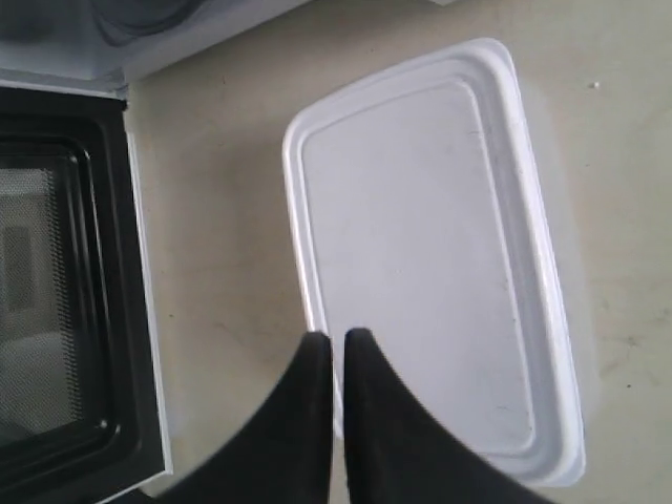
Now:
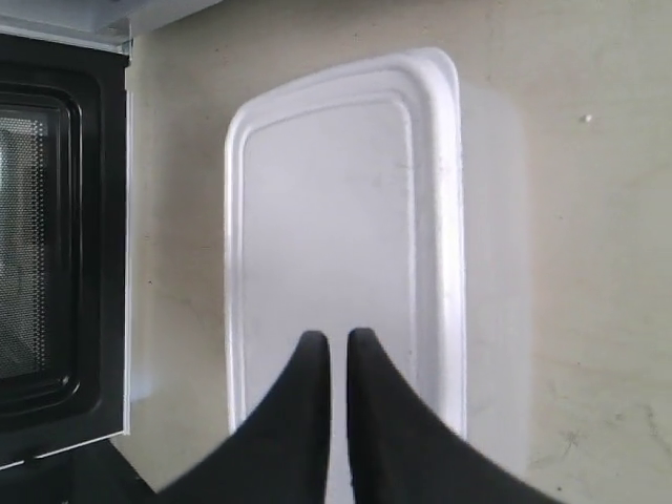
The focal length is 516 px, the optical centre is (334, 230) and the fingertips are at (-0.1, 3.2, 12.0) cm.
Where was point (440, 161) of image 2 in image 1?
[511, 119]
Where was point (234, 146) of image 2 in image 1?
[292, 151]
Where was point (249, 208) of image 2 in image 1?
[314, 203]
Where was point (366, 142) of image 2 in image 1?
[434, 120]
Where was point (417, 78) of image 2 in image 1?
[479, 60]
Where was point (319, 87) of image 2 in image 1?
[378, 85]
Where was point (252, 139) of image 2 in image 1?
[310, 141]
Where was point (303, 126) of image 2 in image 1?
[365, 120]
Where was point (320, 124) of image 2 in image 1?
[383, 115]
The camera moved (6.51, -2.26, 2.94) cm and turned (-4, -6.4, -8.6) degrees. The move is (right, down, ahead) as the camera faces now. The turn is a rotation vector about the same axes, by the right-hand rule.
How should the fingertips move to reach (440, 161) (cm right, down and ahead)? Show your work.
Same point in image 1: (511, 119)
Lens distortion: small
Corrected for the turn = (511, 119) rotated by (4, 6.4, 8.6) degrees = (600, 109)
Shift in x = 600 - 440 = 160 px
Pixels from centre = 600 - 334 = 266 px
Depth = (focal length × move right - pixels from centre × move ahead) / shift = (516 × 6.51 - 266 × 2.94) / 160 = (3359.16 - 782.04) / 160 = 2577.12 / 160 = 16.1 cm
Right of the camera = (x - centre x) × depth / focal length = (440 - 334) × 16.1 / 516 = 3.3 cm
Down from the camera = (y - centre y) × depth / focal length = (161 - 230) × 16.1 / 516 = -2.2 cm
From the fingertips = (right, down, depth) - fingertips = (3.3, -2.2, 16.1) - (-0.1, 3.2, 12.0) = (3.4, -5.4, 4.1) cm
If I closed now, would that point be between the fingertips? no
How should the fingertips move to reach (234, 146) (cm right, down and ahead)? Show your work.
Same point in image 1: (292, 151)
Lens distortion: small
Corrected for the turn = (292, 151) rotated by (4, 6.4, 8.6) degrees = (365, 113)
Shift in x = 365 - 234 = 131 px
Pixels from centre = 365 - 334 = 31 px
Depth = (focal length × move right - pixels from centre × move ahead) / shift = (516 × 6.51 - 31 × 2.94) / 131 = (3359.16 - 91.14) / 131 = 3268.02 / 131 = 24.9 cm
Right of the camera = (x - centre x) × depth / focal length = (234 - 334) × 24.9 / 516 = -4.8 cm
Down from the camera = (y - centre y) × depth / focal length = (146 - 230) × 24.9 / 516 = -4.1 cm
From the fingertips = (right, down, depth) - fingertips = (-4.8, -4.1, 24.9) - (-0.1, 3.2, 12.0) = (-4.7, -7.3, 12.9) cm
If I closed now, would that point be between the fingertips? no
